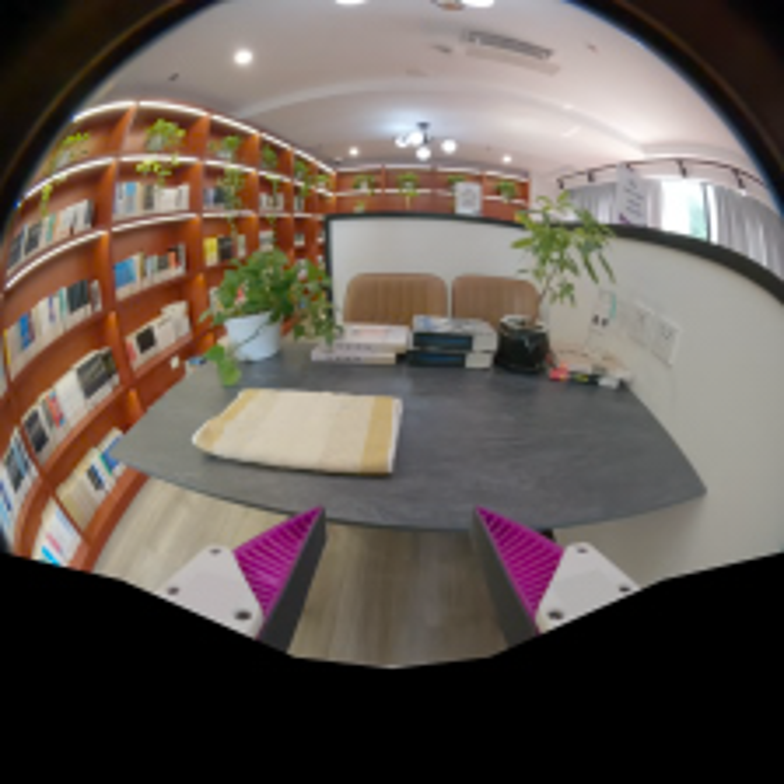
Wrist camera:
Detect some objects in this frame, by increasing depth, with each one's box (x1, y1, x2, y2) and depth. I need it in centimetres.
- folded beige towel: [192, 388, 402, 476]; 48.0 cm
- green plant: [200, 248, 340, 385]; 66.1 cm
- black plant pot: [494, 318, 550, 374]; 67.7 cm
- book: [413, 315, 497, 354]; 70.5 cm
- book: [406, 346, 494, 368]; 73.2 cm
- white plant pot: [224, 312, 280, 360]; 73.8 cm
- book: [312, 346, 399, 364]; 75.1 cm
- brown chair: [343, 273, 448, 326]; 119.0 cm
- brown chair: [452, 276, 536, 329]; 124.5 cm
- green plant: [262, 144, 280, 172]; 215.5 cm
- green plant: [497, 182, 518, 203]; 390.7 cm
- green plant: [396, 172, 420, 206]; 408.4 cm

